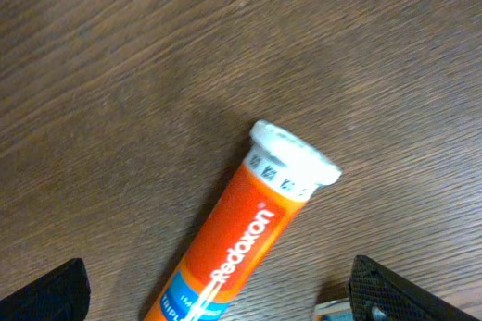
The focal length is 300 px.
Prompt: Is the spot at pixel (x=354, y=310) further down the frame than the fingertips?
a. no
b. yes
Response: b

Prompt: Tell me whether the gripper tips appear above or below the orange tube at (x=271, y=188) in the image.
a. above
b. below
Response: b

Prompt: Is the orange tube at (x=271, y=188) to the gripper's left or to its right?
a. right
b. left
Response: a

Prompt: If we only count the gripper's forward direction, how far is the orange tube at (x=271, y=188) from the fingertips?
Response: 1.6 cm

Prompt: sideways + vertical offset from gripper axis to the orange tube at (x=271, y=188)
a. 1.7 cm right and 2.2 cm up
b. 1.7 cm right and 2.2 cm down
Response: a

